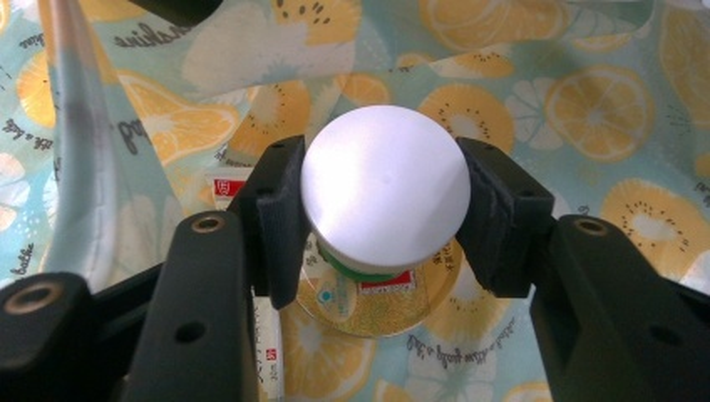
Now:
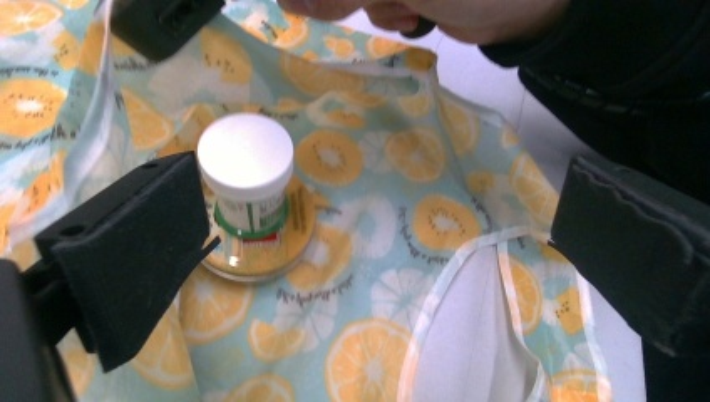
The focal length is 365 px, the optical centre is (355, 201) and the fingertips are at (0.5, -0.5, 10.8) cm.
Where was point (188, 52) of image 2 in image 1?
[245, 0]
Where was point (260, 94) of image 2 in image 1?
[371, 55]
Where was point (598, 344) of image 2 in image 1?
out of view
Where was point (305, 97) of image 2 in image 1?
[447, 52]
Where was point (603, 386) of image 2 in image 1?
out of view
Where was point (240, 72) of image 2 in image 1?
[340, 23]
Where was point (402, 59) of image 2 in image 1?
out of view
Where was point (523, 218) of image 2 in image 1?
out of view
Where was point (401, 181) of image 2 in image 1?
[576, 161]
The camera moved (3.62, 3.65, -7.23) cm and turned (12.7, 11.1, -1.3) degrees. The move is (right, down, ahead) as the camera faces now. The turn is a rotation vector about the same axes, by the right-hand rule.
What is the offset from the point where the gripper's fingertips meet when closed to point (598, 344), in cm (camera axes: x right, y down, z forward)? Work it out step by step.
In image 1: out of view, so can't triangulate
Depth by eye ≈ 21.6 cm
Right of the camera ≈ 14.6 cm
Down from the camera ≈ 8.6 cm
From the fingertips = (right, down, depth) - fingertips = (14.6, 8.6, 21.6) - (0.5, -0.5, 10.8) = (14.1, 9.1, 10.8) cm
Between the fingers? no
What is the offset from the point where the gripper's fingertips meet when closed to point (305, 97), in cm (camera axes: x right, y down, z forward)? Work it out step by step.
In image 1: (447, 52)
Lens distortion: small
Without the rotation = (447, 52) rotated by (-12.7, -11.1, 1.3) degrees = (373, 144)
Shift in x = 373 - 305 = 68 px
Pixels from centre = 373 - 355 = 18 px
Depth = (focal length * move right - pixels from centre * move ahead) / shift = (365 * 3.62 - 18 * (-7.23)) / 68 = (1321.3 - (-130.14)) / 68 = 1451.44 / 68 = 21.3 cm
Right of the camera = (x - centre x) * depth / focal length = (305 - 355) * 21.3 / 365 = -2.9 cm
Down from the camera = (y - centre y) * depth / focal length = (97 - 201) * 21.3 / 365 = -6.1 cm
From the fingertips = (right, down, depth) - fingertips = (-2.9, -6.1, 21.3) - (0.5, -0.5, 10.8) = (-3.4, -5.6, 10.5) cm
Between the fingers? no
